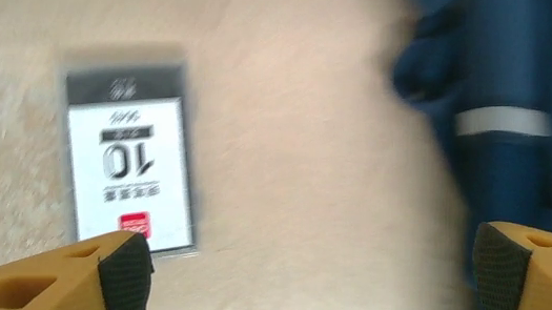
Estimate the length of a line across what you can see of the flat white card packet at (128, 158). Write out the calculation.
Physical size ≈ 4.9 cm
Edge pixels: (69, 162), (188, 155)
Size in the image = √((188 − 69)² + (162 − 155)²) = 119 px
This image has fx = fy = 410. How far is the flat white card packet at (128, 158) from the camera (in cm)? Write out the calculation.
Distance = focal length × physical size ÷ size in the image = 410 × 4.9 ÷ 119 = 16.9 cm
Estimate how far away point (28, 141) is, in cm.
17.7
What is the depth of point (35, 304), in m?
0.062
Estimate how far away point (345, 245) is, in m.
0.209
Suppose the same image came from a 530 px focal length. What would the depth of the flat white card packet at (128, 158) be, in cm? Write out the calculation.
Distance = focal length × physical size ÷ size in the image = 530 × 4.9 ÷ 119 = 21.8 cm
